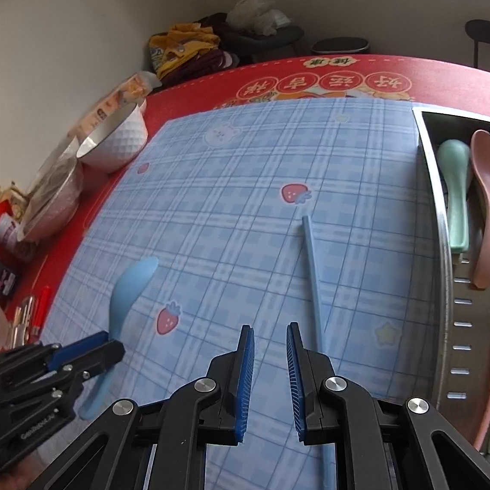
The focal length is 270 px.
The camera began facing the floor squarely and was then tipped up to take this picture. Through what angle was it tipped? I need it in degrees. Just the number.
40
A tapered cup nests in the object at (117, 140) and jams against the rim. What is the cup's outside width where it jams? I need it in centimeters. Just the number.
14
